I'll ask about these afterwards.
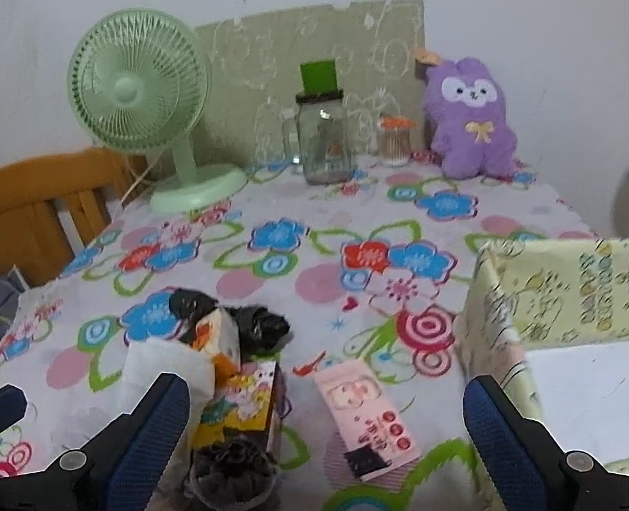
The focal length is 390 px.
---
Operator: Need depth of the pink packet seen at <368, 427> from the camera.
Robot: 22.4 cm
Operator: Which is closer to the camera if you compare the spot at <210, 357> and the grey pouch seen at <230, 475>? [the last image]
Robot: the grey pouch seen at <230, 475>
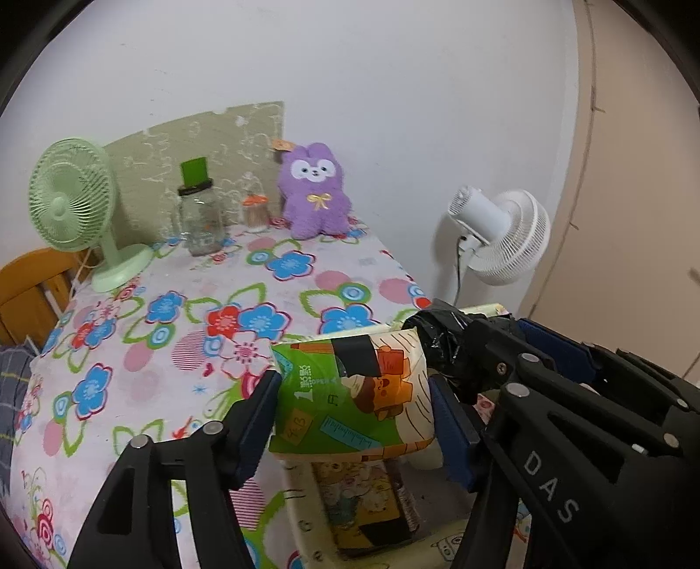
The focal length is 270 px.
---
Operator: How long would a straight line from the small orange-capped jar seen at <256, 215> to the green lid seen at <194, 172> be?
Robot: 16.5 cm
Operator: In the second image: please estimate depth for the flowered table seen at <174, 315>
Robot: 32.9 cm
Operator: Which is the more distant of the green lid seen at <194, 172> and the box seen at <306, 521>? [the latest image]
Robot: the green lid
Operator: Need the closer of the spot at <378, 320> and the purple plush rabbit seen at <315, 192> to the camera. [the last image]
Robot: the spot at <378, 320>
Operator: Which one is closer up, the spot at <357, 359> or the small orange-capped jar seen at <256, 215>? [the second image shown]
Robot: the spot at <357, 359>
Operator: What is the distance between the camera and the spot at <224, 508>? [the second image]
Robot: 4.3 cm
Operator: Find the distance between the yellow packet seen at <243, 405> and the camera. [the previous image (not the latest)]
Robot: 23.4 cm
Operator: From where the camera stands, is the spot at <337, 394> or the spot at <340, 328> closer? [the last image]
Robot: the spot at <337, 394>
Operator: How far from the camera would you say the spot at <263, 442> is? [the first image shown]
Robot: 21.0 cm
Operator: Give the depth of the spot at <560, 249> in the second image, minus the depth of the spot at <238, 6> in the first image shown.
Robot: 27.7 cm
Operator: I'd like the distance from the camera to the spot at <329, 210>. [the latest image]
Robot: 49.2 cm
